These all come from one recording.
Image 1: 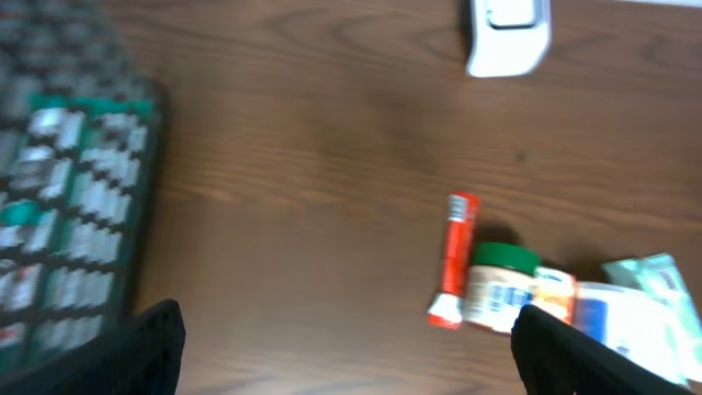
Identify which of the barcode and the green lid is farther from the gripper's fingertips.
the barcode

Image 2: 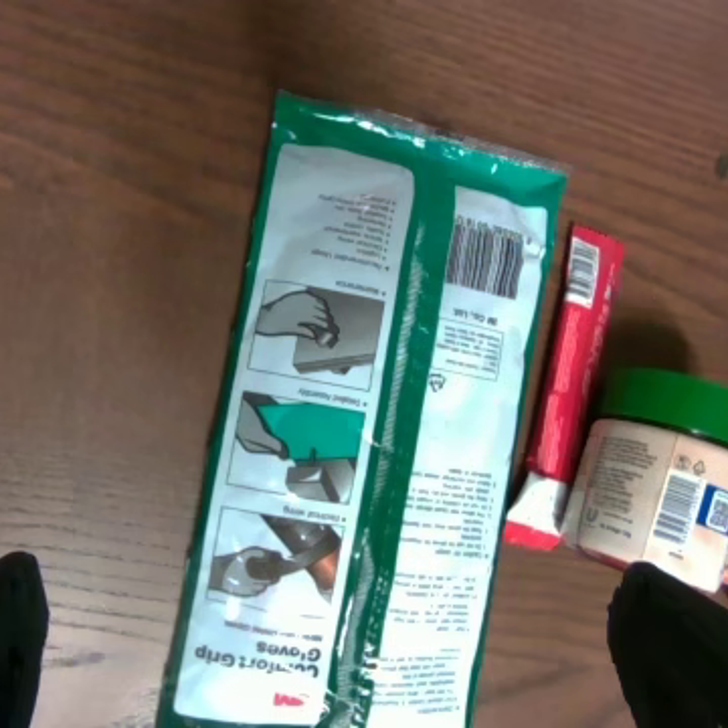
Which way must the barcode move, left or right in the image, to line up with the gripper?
left

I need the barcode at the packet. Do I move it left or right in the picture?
left

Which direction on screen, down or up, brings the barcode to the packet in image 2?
down

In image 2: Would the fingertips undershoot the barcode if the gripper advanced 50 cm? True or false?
false

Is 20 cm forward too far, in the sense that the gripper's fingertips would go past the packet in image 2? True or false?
true

